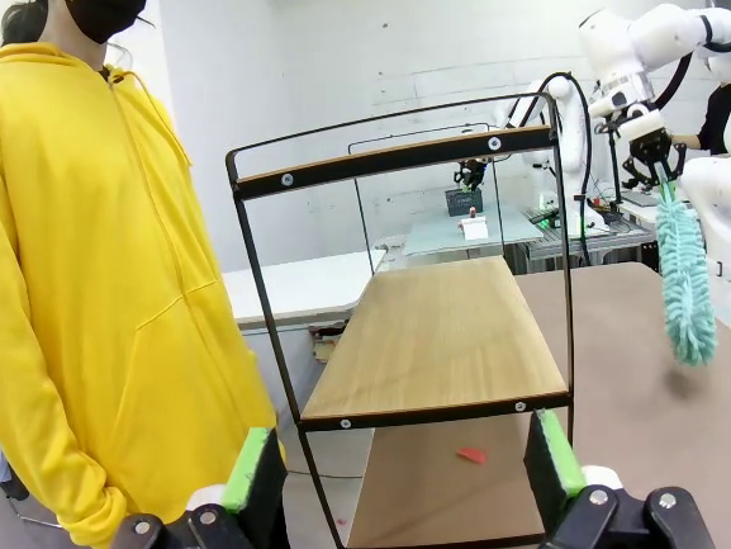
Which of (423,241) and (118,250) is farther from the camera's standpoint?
(423,241)

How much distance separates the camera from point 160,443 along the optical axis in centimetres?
47.7

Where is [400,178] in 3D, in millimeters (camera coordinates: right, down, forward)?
(267, -737, 3432)

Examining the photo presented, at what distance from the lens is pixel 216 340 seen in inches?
24.25

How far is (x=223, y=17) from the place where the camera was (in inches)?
89.90

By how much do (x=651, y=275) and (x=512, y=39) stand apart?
283.2 cm

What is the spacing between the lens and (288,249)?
2940mm

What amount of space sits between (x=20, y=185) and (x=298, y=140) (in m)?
3.15

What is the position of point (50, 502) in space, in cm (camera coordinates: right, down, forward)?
(-34.6, 23.8, 36.8)

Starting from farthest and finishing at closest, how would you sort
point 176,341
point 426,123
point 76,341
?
point 426,123 > point 176,341 > point 76,341

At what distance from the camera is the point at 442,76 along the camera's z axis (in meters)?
3.17

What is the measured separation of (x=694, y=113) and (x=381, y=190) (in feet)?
8.92

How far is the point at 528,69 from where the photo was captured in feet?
10.12

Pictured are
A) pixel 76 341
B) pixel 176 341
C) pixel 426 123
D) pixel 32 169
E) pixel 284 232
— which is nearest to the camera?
pixel 32 169

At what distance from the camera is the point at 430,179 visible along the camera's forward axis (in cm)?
341.5

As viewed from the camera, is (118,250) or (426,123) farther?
(426,123)

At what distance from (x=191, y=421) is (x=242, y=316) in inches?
26.78

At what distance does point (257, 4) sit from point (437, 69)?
138.8 cm

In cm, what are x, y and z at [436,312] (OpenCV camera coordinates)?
(7.6, 4.0, 48.6)

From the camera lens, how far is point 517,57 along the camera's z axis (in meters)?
3.07

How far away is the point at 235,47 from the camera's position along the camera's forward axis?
240.6 cm

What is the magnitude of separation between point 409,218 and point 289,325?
2.50 meters

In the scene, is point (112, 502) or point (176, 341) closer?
point (112, 502)
